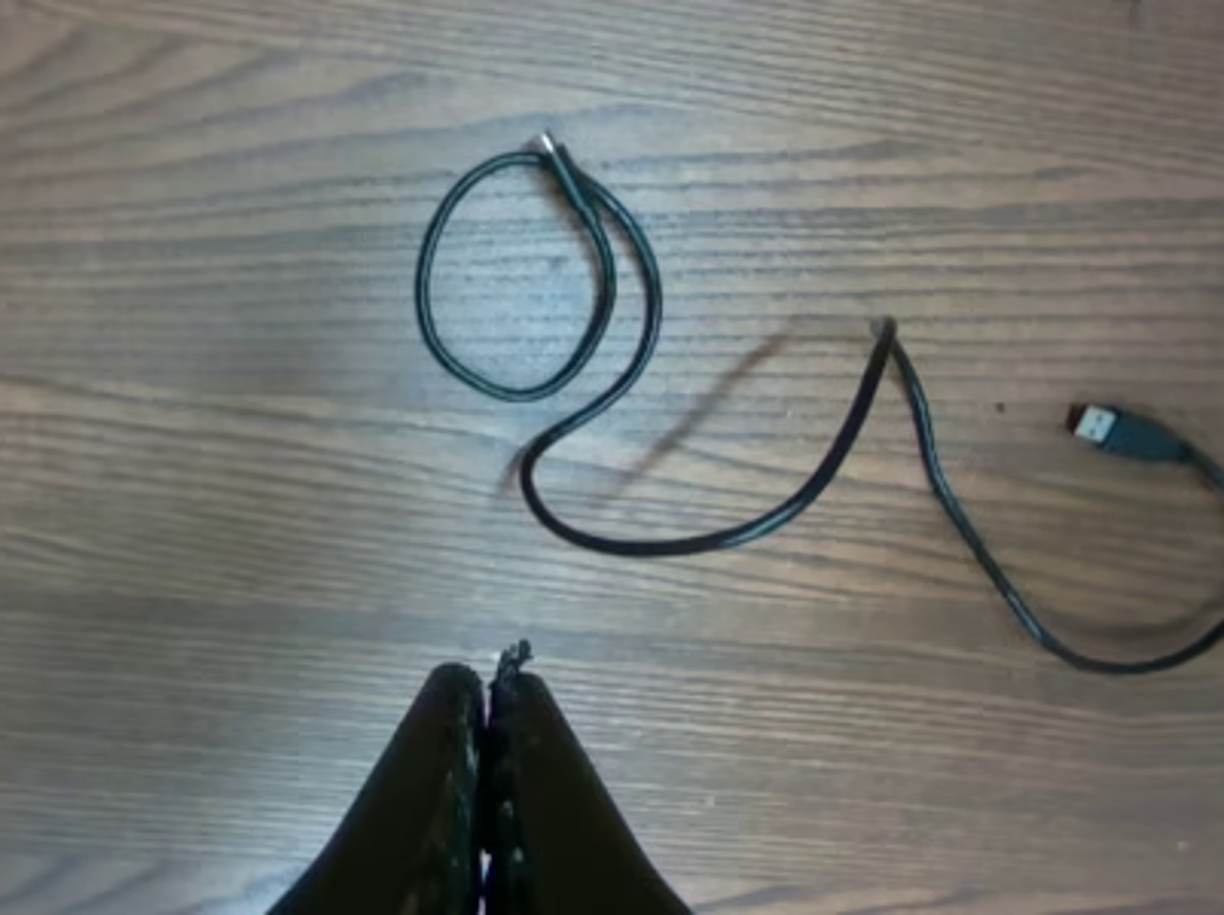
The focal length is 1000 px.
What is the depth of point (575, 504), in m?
0.358
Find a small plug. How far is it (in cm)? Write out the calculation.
Pixel: (1121, 431)
Edge pixels: (1070, 420), (1188, 449)
Size in pixels = √((1188 - 1070)² + (449 - 420)²) = 122 px
Physical size ≈ 4.8 cm
Depth = focal length · physical size / size in pixels = 1000 · 4.8 / 122 = 39.3 cm
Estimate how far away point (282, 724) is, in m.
0.346
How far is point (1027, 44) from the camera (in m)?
0.377
